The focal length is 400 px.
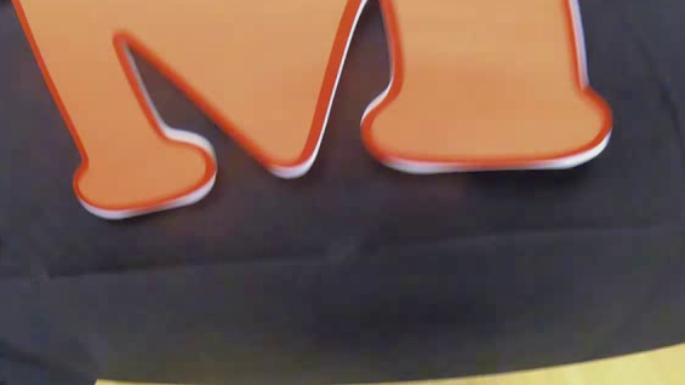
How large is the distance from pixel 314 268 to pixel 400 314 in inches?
4.22

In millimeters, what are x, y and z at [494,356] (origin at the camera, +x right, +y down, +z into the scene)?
(193, 214, 411)

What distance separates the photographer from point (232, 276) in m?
0.30

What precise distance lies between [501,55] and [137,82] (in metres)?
0.19

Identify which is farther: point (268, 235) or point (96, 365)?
point (96, 365)

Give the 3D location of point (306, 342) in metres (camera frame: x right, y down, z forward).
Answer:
(-0.037, 0.175, 0.374)

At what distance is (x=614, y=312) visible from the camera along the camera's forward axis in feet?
1.14

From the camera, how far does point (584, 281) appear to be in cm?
30.7

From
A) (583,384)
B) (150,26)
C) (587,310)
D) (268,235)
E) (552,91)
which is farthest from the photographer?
(583,384)

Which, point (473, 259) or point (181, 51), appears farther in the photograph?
point (473, 259)

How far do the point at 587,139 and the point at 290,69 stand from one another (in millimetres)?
180

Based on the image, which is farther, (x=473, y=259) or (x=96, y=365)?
(x=96, y=365)

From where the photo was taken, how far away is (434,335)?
370mm

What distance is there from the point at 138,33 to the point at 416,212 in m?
0.21

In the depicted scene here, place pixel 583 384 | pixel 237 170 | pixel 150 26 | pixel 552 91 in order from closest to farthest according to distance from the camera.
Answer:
pixel 150 26
pixel 552 91
pixel 237 170
pixel 583 384

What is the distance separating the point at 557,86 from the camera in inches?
7.60

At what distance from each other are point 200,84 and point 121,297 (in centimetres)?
25.5

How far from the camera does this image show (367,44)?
0.607 ft

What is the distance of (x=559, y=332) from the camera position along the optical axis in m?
0.37

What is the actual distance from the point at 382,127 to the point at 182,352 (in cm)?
37.7

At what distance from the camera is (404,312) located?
336 millimetres

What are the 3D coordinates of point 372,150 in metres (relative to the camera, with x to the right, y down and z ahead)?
(0.018, -0.028, 0.225)

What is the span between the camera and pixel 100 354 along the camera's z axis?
40.5 cm
